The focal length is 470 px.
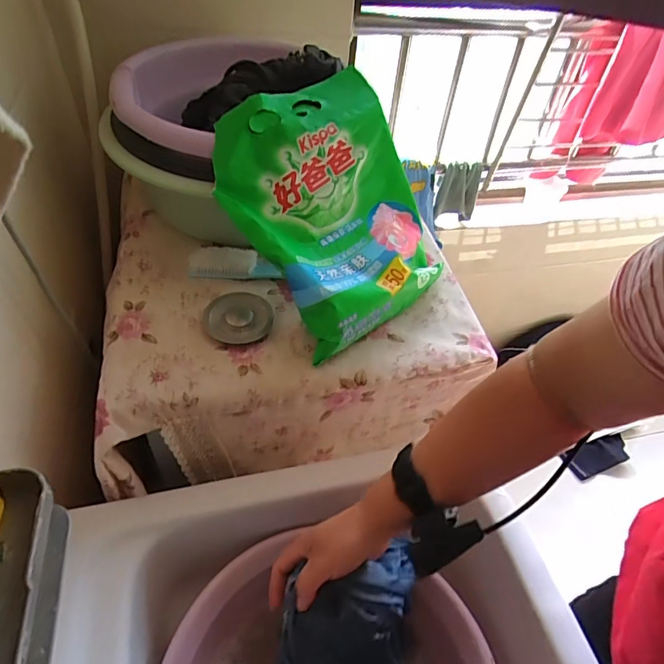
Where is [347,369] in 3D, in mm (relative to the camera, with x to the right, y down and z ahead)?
(17, 43, 537)

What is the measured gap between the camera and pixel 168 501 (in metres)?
0.511

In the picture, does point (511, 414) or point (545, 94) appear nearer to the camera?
point (511, 414)

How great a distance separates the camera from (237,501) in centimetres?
52.6

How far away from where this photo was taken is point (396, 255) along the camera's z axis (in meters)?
0.563

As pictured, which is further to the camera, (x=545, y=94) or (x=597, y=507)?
(x=545, y=94)

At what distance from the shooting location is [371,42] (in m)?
0.893

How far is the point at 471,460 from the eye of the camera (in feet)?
1.437

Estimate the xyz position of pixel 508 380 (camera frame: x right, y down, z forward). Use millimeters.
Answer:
(160, 44, 428)

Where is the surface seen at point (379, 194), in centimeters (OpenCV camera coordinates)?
(6.0, -17.5, 59.9)

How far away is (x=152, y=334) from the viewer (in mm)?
540

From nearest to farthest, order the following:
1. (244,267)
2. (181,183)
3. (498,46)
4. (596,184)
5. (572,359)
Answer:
(572,359) → (181,183) → (244,267) → (498,46) → (596,184)

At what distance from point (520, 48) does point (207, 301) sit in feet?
2.632

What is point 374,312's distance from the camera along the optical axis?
53.5cm

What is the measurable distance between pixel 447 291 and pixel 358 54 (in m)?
0.562

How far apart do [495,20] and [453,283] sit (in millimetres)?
679

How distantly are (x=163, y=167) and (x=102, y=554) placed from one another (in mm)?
432

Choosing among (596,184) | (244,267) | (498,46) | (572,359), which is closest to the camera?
(572,359)

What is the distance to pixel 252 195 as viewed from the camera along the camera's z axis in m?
0.536

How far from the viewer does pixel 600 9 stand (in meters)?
0.948

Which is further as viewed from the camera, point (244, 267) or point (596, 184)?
point (596, 184)

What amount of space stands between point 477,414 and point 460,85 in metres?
0.813

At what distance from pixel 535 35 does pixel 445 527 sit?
36.92 inches
